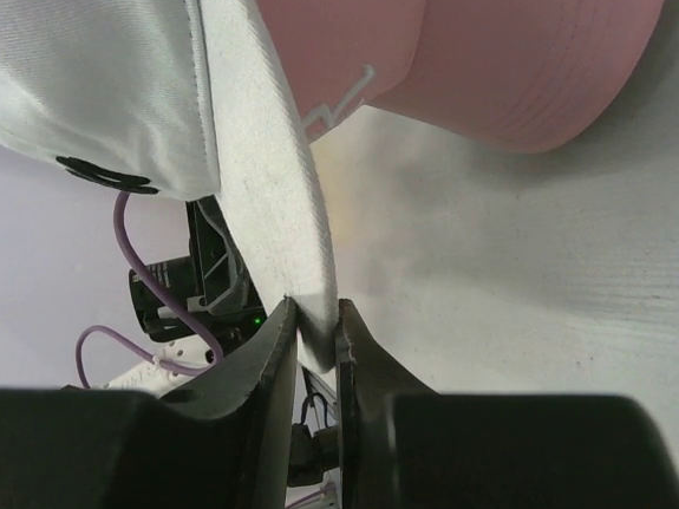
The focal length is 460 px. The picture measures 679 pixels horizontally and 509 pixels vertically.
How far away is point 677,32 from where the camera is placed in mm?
169

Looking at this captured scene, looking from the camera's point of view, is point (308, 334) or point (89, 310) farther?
point (89, 310)

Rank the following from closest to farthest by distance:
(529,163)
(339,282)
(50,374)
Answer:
(529,163) < (339,282) < (50,374)

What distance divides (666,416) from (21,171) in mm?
1034

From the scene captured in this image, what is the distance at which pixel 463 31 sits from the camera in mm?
150

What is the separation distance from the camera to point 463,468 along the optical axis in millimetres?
31

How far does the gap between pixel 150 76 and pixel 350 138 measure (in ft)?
1.253

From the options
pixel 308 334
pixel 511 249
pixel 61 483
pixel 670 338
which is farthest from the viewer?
pixel 511 249

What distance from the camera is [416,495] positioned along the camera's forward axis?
0.030m

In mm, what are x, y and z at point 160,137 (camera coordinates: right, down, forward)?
(-59, -38, 151)

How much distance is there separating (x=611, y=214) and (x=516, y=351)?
12.1 cm

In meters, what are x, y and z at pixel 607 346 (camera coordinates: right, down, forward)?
(0.134, 0.046, 0.229)

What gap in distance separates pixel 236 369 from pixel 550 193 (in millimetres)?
212

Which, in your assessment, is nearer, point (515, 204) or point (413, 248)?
point (515, 204)

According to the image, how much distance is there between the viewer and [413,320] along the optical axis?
17.45 inches

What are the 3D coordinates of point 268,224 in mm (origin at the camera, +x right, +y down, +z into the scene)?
(-23, -9, 148)

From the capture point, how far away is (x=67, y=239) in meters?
0.901

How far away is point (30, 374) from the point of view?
0.886m

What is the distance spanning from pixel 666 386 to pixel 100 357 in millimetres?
963

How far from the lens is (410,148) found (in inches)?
14.95

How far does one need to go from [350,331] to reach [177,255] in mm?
919

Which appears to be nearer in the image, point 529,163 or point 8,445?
point 8,445

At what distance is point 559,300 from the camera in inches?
10.04
